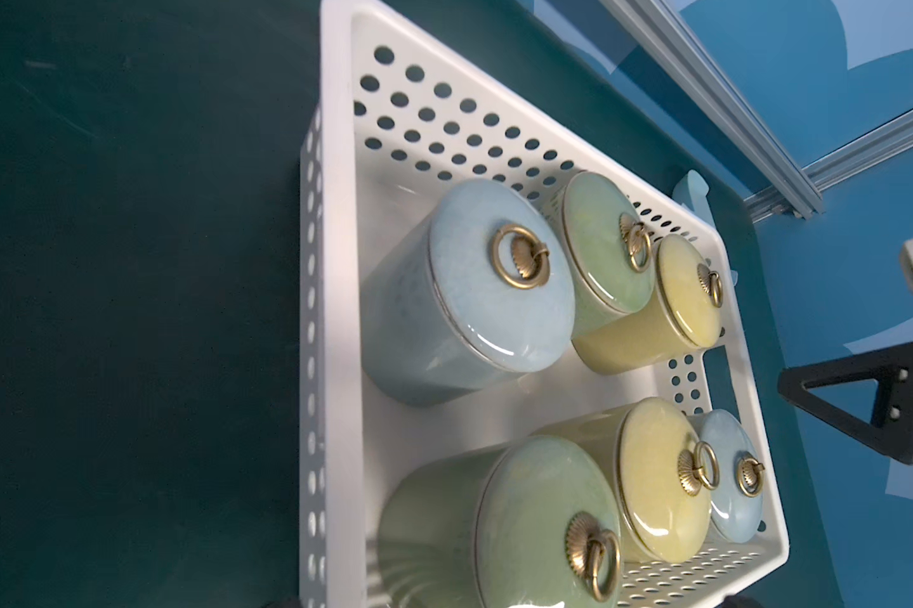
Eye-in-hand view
Q1. Does the extended centerline of the gripper come within 1 cm of the green canister at (500,544)?
A: No
B: Yes
A1. A: No

Q2. Please check if the fingers are aligned to the white perforated basket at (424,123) within 5 cm.
A: Yes
B: No
A2. B: No

Q3. in my own camera frame should I move up or down so I'm pointing straight at the pale blue canister at (466,298)
A: down
B: up
A3. B: up

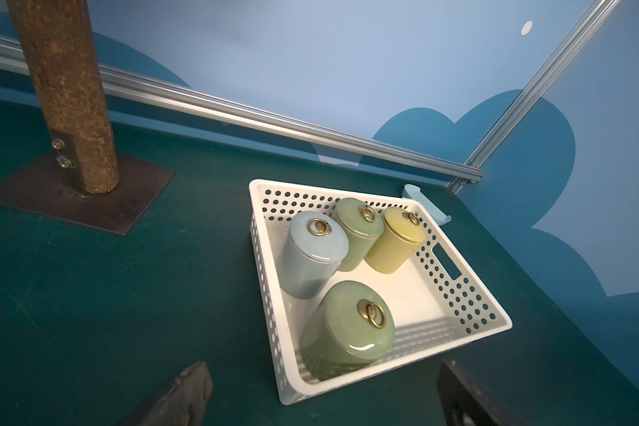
Q4. Please check if the fingers are aligned to the green canister at (359,219) within 3.8 cm.
A: Yes
B: No
A4. B: No

